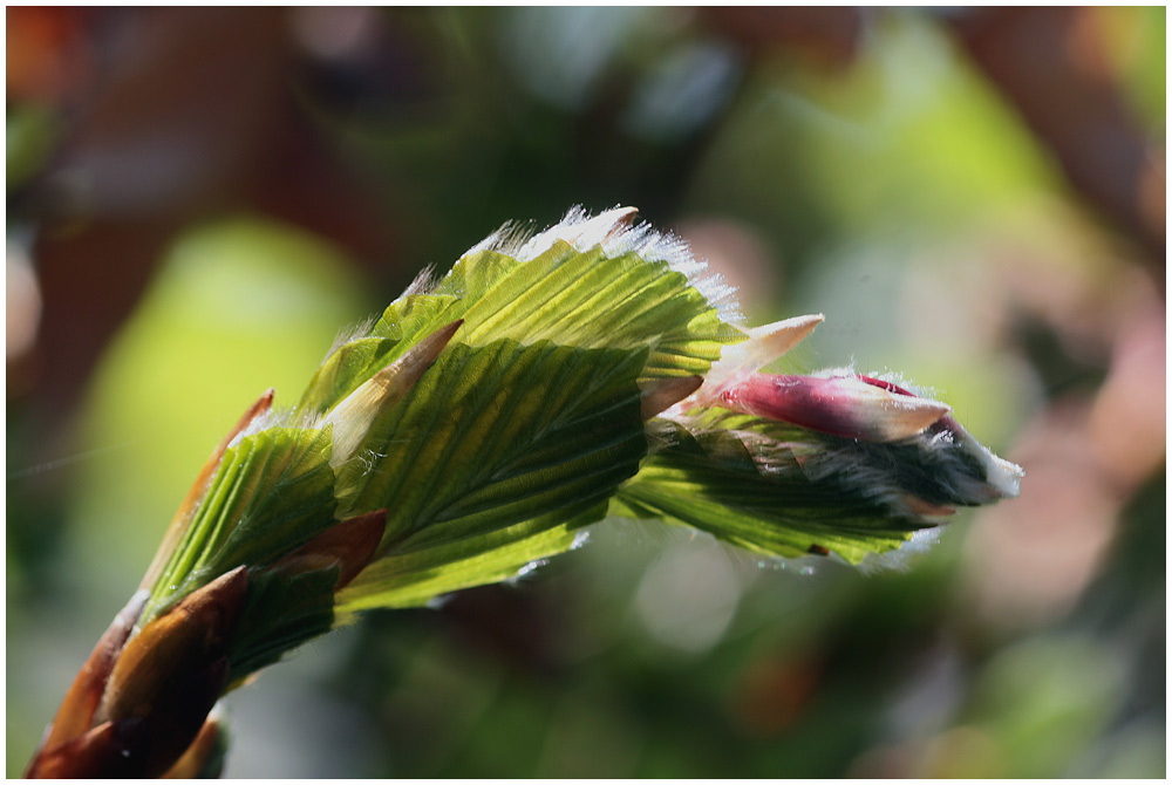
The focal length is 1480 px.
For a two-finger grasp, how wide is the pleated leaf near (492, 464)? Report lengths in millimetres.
10 millimetres

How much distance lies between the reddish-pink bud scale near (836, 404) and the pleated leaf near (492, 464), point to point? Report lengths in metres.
0.016 metres

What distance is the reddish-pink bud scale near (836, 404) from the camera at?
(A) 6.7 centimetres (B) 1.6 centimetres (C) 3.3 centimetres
(A)

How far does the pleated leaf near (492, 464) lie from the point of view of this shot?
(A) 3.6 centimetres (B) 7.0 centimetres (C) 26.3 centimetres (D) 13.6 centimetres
(B)

